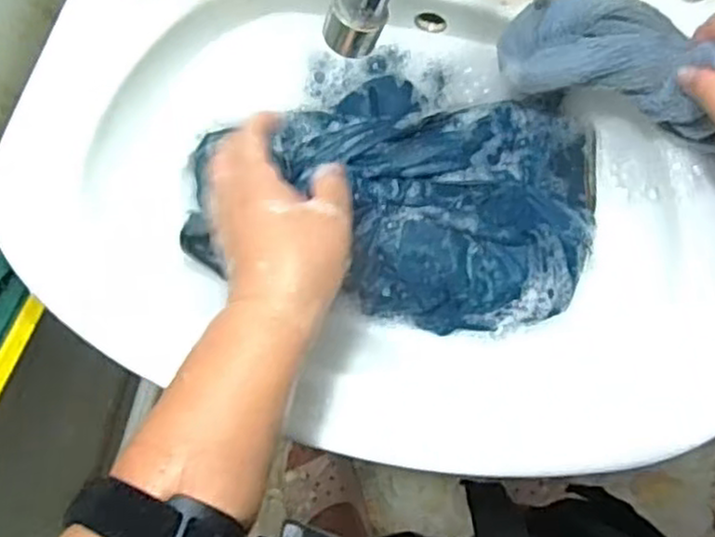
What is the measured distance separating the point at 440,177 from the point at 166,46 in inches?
8.08

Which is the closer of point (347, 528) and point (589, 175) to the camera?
point (589, 175)

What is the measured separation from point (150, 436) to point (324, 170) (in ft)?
0.547

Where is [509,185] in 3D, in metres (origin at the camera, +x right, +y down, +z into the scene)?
(0.102, -0.058, 0.485)

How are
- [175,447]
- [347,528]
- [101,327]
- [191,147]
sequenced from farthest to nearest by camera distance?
[347,528] → [191,147] → [101,327] → [175,447]

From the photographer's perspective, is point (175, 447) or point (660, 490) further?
point (660, 490)

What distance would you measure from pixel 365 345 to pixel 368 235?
72mm

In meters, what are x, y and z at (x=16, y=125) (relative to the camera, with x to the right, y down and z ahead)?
(-0.217, -0.092, 0.447)

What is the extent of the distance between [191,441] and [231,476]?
0.070ft

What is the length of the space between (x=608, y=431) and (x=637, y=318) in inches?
3.00

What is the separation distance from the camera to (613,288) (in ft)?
1.639

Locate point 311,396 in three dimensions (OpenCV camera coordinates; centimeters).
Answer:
(-2.8, 7.6, 45.3)

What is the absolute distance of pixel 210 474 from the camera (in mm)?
299

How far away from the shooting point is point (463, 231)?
1.576 feet

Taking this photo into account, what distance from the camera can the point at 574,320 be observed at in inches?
19.73

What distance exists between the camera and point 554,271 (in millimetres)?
483

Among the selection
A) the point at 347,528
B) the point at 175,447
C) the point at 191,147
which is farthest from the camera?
the point at 347,528

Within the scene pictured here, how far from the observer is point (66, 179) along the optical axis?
1.503ft

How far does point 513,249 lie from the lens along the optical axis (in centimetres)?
48.5

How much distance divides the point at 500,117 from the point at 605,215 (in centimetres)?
10.7

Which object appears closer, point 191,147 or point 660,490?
point 191,147

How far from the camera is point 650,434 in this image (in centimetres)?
46.5

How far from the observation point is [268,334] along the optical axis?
32.7 centimetres
